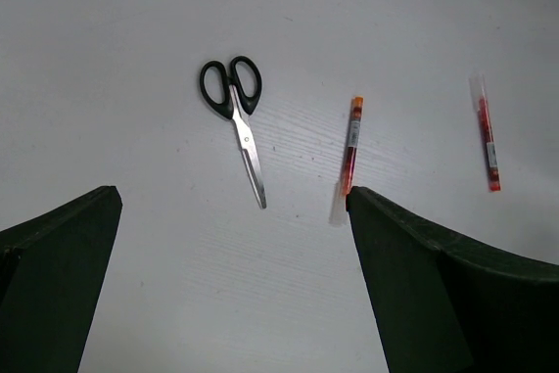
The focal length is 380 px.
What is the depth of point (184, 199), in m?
0.367
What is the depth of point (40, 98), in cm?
35.1
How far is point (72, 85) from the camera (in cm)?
35.9
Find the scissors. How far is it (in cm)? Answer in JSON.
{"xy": [236, 108], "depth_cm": 38.8}
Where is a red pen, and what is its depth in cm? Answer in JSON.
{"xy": [477, 80], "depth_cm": 46.7}
